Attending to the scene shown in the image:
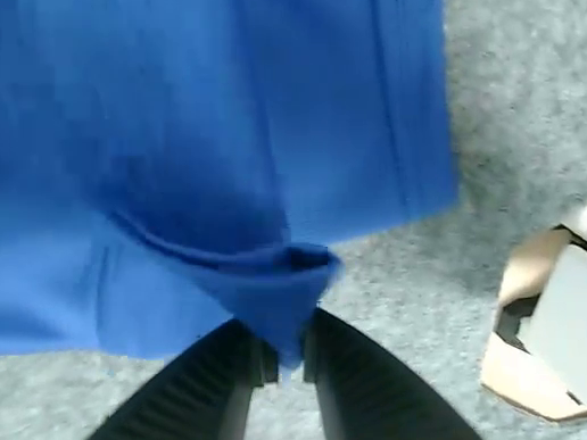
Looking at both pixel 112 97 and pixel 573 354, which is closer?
pixel 112 97

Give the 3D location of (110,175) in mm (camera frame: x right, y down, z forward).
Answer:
(-51, -12, 144)

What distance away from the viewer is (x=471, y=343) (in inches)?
8.39

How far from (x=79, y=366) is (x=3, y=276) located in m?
0.046

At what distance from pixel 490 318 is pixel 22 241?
172 mm

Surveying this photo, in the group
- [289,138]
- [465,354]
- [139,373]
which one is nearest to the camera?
[289,138]

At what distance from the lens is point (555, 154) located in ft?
0.601

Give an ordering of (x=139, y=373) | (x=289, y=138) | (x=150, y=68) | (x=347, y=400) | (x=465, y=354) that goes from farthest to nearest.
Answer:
(x=465, y=354)
(x=139, y=373)
(x=289, y=138)
(x=150, y=68)
(x=347, y=400)

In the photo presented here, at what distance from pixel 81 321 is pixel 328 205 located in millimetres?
85

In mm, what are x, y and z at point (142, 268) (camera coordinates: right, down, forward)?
(-45, 15, 155)

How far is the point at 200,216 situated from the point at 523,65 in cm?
11.5

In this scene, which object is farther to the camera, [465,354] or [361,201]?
[465,354]

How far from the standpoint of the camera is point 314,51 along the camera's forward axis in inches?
5.96

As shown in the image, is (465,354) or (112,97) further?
(465,354)

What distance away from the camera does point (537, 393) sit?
0.781 feet

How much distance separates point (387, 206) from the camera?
0.579 feet

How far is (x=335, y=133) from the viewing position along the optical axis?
0.534ft

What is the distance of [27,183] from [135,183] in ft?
0.090

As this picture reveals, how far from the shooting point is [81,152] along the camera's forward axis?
0.140 meters

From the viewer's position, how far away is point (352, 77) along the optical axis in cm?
15.7

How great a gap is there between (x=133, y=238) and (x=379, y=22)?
95mm

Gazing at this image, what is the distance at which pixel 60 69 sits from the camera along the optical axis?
0.432 feet

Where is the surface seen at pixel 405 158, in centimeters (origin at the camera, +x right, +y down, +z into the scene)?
(3.7, -2.1, 17.1)
